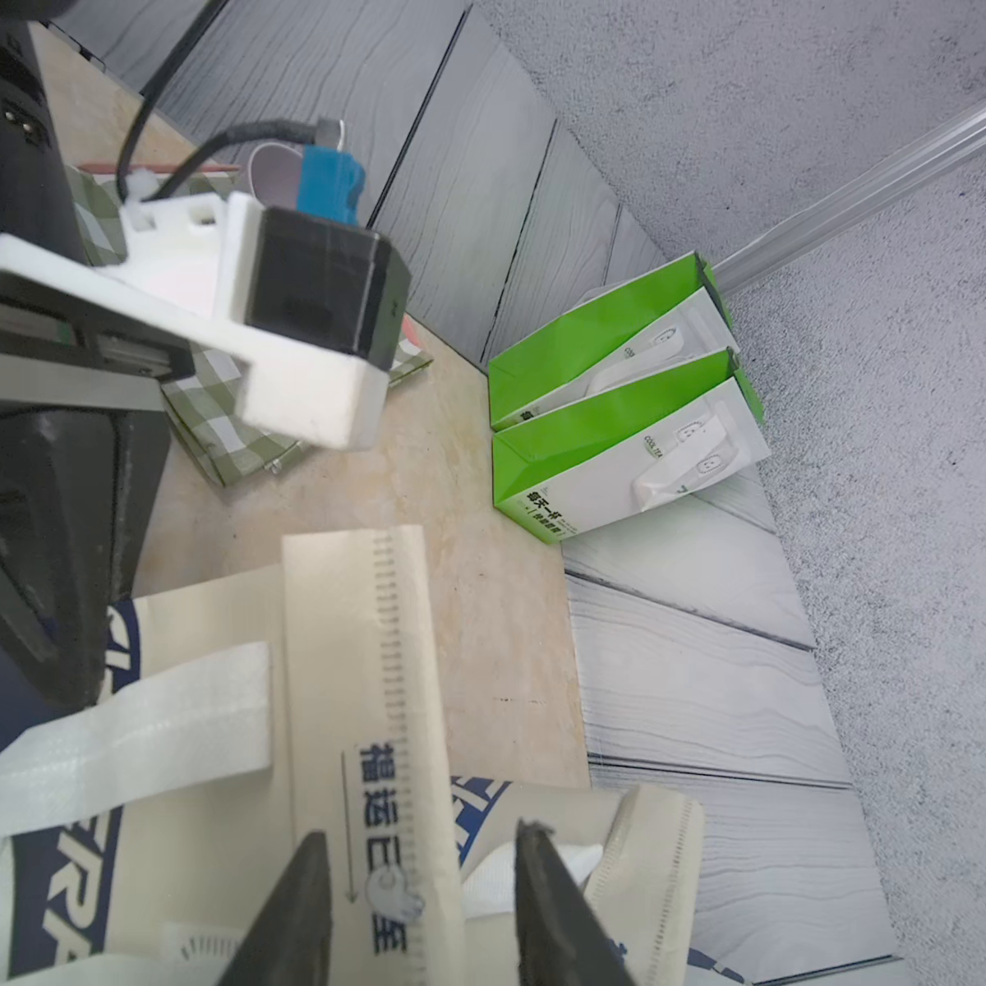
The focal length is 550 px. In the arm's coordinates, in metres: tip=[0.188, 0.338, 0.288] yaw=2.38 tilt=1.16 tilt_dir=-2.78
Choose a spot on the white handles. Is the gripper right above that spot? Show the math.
White handles: pixel (128, 742)
Going straight down, the gripper lands at: (406, 840)
Offset right in the image: about -0.031 m
Offset up in the image: about 0.018 m
Image right, in the arm's axes = (cos(yaw), sin(yaw)) = (cos(2.38), sin(2.38)) = (-0.724, 0.690)
Image up, in the arm's axes = (-sin(yaw), cos(yaw)) = (-0.690, -0.724)
Move = offset right * image right + offset up * image up = -0.031 * (-0.724, 0.690) + 0.018 * (-0.690, -0.724) = (0.010, -0.034) m
Target = tip + move = (0.188, 0.338) + (0.010, -0.034) = (0.198, 0.304) m
Distance to move = sqrt(0.010^2 + (-0.034)^2) = 0.035 m
Lined up (within 0.02 m)? 0.035 >= 0.02, so no
